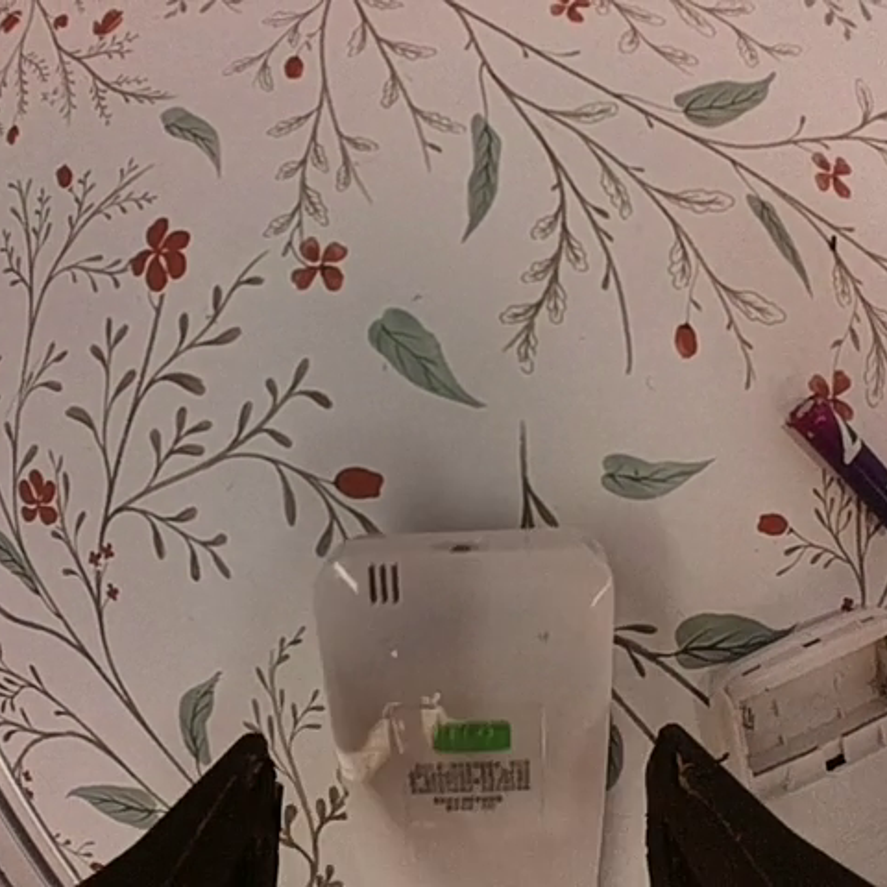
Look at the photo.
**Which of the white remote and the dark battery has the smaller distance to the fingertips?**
The white remote

